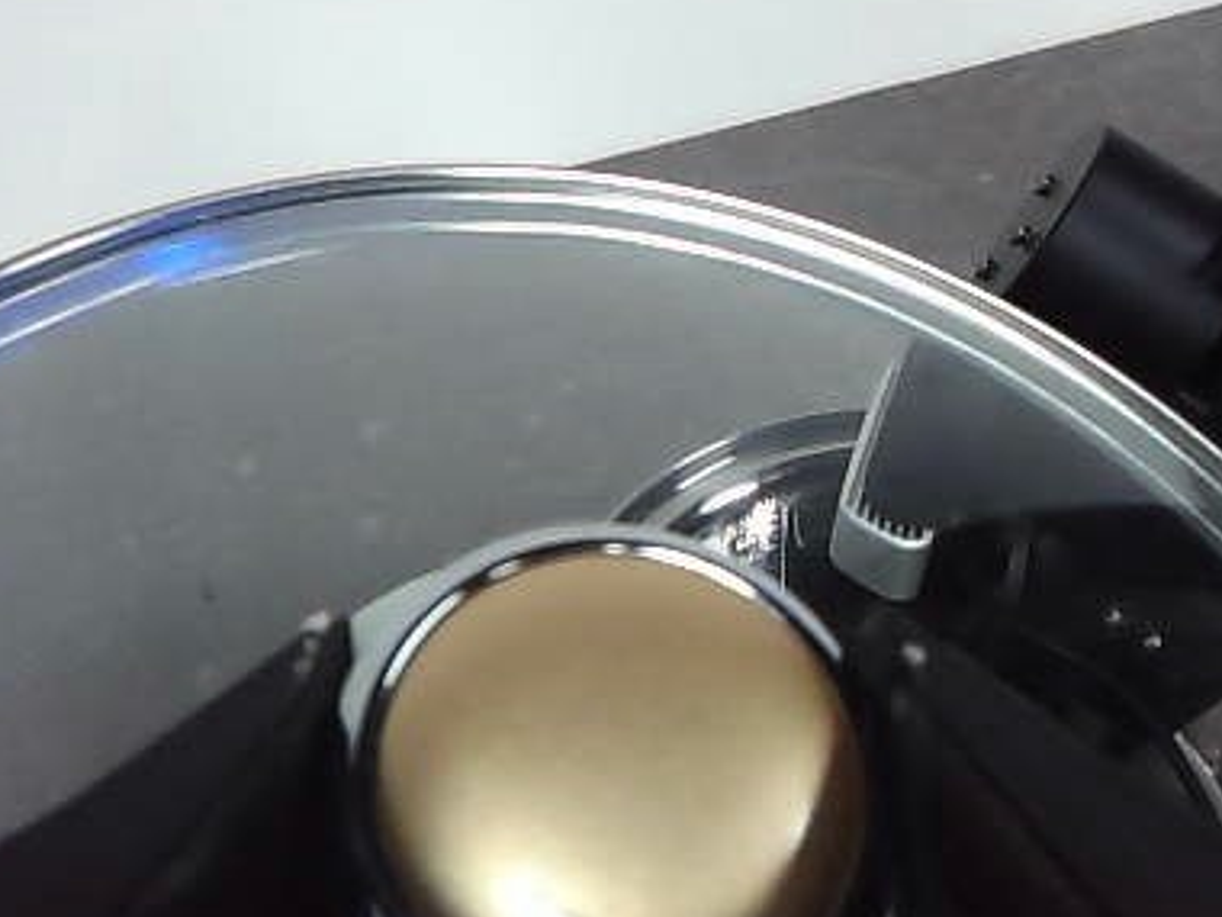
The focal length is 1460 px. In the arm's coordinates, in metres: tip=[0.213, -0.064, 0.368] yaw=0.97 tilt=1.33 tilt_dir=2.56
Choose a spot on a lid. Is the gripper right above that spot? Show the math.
Lid: pixel (213, 419)
Where the gripper would land: (605, 661)
Gap right in the image ≈ -0.058 m
Gap up in the image ≈ 0.074 m
Image right, in the arm's axes = (cos(yaw), sin(yaw)) = (cos(0.97), sin(0.97)) = (0.565, 0.825)
Image up, in the arm's axes = (-sin(yaw), cos(yaw)) = (-0.825, 0.565)
Move = gap right × image right + gap up × image up = -0.058 × (0.565, 0.825) + 0.074 × (-0.825, 0.565) = (-0.094, -0.006) m
Target = tip + move = (0.213, -0.064) + (-0.094, -0.006) = (0.119, -0.070) m
Length of the move = √((-0.094)² + (-0.006)²) = 0.094 m
Lined up (within 0.02 m)? 0.094 ≥ 0.02, so no
